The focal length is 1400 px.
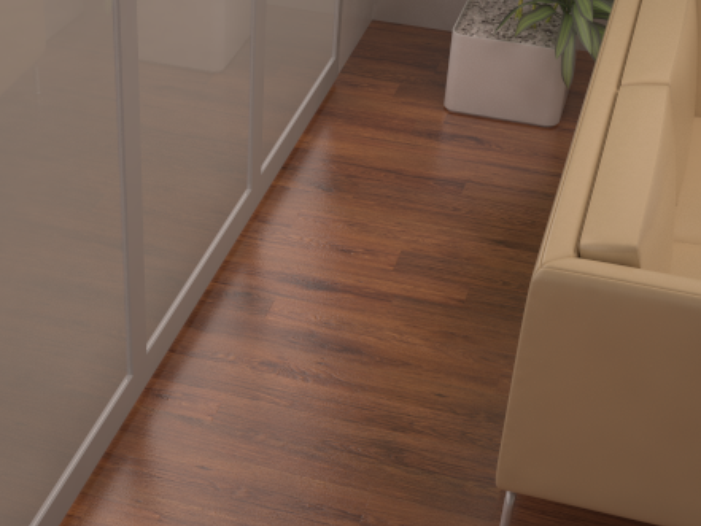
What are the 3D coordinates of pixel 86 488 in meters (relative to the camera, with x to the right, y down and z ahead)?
(-0.67, 0.57, 3.48)

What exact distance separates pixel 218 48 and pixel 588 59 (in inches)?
88.5

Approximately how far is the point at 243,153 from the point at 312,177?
0.52 m

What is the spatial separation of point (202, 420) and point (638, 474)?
1164 millimetres

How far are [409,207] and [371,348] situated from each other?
2.63ft

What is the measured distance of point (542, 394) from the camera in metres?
3.16

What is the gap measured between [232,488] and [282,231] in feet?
4.02

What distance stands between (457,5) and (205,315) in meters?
2.24

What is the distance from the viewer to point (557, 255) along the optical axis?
3.04 m

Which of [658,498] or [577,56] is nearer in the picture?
[658,498]

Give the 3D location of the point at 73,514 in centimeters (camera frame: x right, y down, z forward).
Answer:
(-68, 62, 340)

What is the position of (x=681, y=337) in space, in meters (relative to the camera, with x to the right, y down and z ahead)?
(0.68, 0.16, 3.00)

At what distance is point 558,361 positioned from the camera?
311 centimetres

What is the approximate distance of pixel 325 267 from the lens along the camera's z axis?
14.4 ft

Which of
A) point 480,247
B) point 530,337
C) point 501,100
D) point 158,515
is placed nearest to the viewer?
point 530,337

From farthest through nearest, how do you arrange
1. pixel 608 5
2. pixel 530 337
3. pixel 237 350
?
pixel 608 5 > pixel 237 350 > pixel 530 337

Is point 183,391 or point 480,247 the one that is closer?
point 183,391

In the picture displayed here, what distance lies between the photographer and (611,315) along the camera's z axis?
3013 millimetres

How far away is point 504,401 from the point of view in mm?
3889

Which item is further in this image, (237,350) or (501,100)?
(501,100)

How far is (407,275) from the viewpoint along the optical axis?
14.3 ft

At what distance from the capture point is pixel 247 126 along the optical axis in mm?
4335

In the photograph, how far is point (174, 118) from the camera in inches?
143
